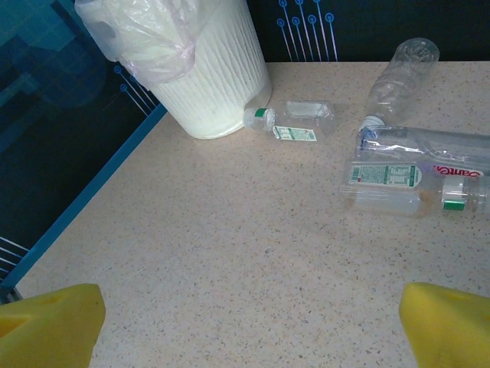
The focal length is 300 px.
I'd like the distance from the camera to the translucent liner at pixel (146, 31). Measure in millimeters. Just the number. 427
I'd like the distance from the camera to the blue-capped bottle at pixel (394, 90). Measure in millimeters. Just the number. 431
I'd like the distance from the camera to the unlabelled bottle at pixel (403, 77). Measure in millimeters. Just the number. 432
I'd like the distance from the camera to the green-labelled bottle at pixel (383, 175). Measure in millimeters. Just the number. 351
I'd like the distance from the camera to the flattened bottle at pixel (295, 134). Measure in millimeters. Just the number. 492
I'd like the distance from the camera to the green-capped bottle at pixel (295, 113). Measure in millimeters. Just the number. 481
